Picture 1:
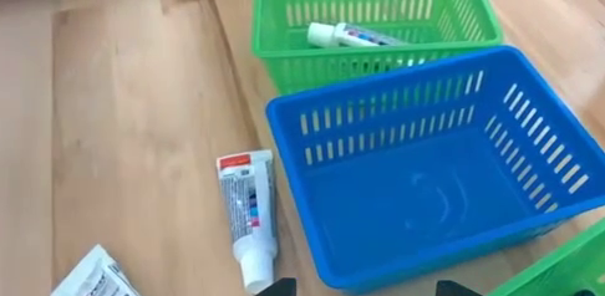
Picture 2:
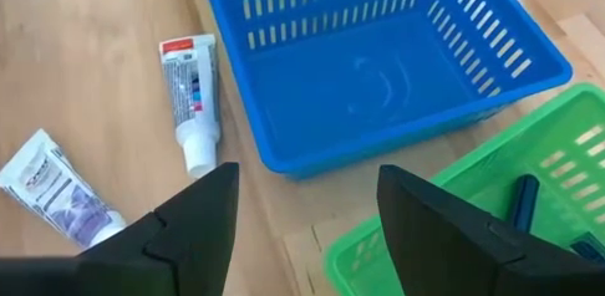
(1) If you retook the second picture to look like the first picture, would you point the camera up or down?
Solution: Up.
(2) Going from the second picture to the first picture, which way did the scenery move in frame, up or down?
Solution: Down.
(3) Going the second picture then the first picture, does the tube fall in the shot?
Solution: Yes.
